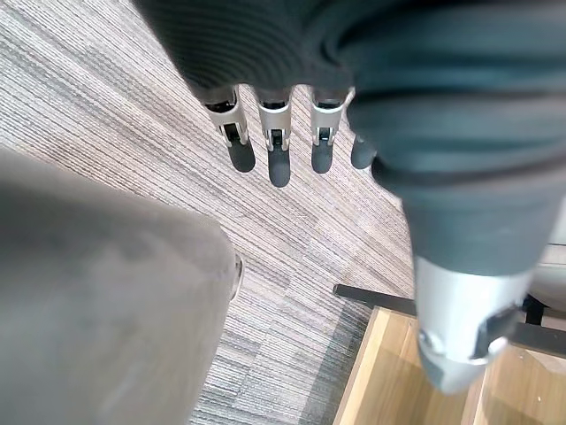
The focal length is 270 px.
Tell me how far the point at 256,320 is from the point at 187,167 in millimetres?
262

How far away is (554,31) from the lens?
0.037 metres

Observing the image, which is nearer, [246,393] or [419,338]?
[419,338]

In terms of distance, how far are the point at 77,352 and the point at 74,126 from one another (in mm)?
347

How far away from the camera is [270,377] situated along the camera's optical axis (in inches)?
17.36

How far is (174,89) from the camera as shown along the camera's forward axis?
38.8 cm

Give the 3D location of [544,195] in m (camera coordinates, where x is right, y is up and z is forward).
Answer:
(0.042, 0.004, 0.044)

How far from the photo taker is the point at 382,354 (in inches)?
16.88

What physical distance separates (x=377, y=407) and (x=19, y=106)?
61.7 centimetres

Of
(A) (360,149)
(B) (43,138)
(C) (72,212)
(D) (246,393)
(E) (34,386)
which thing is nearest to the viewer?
(E) (34,386)

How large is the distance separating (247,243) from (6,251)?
36.0 centimetres

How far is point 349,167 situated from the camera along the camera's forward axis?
55.6 cm

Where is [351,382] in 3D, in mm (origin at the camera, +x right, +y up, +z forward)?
(95, -256, 419)

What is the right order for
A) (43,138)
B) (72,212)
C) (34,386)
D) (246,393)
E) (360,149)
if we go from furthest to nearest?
(246,393) → (43,138) → (360,149) → (72,212) → (34,386)

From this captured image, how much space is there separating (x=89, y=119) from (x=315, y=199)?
13.97 inches

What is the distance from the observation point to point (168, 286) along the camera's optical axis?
12.3 cm

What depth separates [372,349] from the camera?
430mm

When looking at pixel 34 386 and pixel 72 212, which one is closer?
pixel 34 386

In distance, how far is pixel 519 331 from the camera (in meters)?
0.274

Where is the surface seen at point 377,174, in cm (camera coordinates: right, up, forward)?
(2.0, 1.0, 6.2)

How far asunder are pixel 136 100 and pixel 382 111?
41.0 cm

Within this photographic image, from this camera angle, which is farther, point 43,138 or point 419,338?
point 43,138

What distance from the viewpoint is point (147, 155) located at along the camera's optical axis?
1.197 feet
